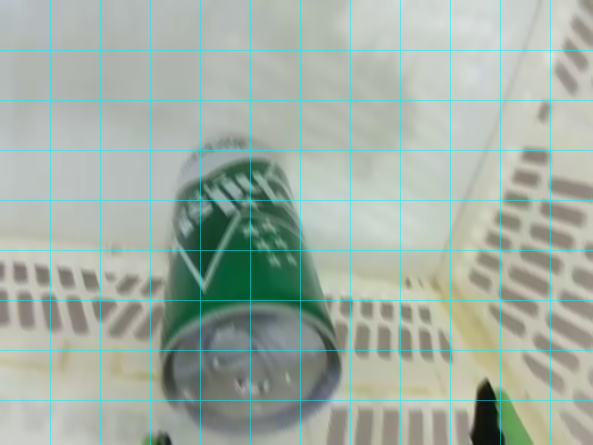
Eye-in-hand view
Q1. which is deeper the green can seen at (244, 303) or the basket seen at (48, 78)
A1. The basket

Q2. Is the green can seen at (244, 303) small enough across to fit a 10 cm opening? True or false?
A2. True

